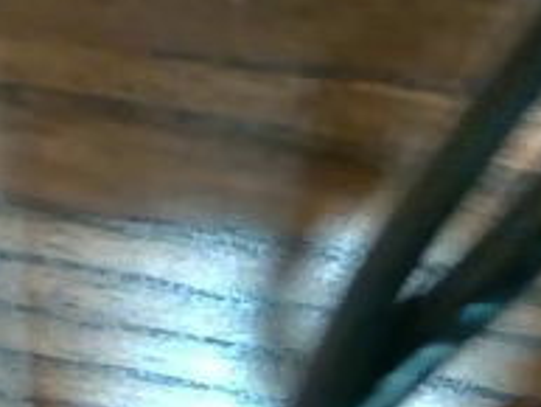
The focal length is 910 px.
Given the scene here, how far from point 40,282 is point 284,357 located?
0.073ft

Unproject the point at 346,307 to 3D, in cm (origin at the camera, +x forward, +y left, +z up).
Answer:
(7.7, -0.6, -0.9)

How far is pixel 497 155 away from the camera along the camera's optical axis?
6.8 centimetres

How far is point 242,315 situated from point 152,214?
1.2 cm

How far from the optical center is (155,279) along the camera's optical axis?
0.252 feet

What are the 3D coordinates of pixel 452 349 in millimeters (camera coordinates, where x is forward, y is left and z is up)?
(79, -16, -13)

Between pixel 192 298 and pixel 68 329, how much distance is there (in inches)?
0.47

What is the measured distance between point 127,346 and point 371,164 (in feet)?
0.09

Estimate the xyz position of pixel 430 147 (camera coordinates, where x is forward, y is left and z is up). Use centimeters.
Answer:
(6.8, -1.2, 0.4)

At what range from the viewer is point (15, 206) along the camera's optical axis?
0.07m

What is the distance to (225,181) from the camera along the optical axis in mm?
71

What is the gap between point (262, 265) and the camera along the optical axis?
75 mm

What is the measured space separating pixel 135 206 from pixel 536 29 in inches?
1.30

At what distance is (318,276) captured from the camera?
0.08 m

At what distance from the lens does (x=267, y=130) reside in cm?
6.8

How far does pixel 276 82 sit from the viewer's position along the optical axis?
6.6 centimetres

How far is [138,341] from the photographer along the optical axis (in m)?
0.08
